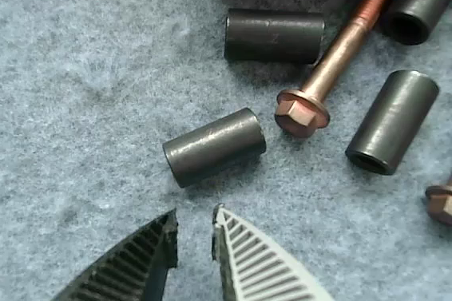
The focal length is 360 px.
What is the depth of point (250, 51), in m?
0.131
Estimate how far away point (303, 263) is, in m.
0.134
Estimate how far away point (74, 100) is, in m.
0.144
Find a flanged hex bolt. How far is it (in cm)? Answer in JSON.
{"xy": [302, 113], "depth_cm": 12.4}
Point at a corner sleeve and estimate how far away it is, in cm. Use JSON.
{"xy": [420, 2], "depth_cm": 12.6}
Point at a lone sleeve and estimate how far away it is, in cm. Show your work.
Position in the image: (214, 146)
Edge pixels: (170, 167), (261, 126)
Size in the image = sqrt((261 - 170)^2 + (167 - 126)^2) = 100 px
Actual size ≈ 3.4 cm
Depth = focal length * actual size / size in the image = 360 * 3.4 / 100 = 12.2 cm
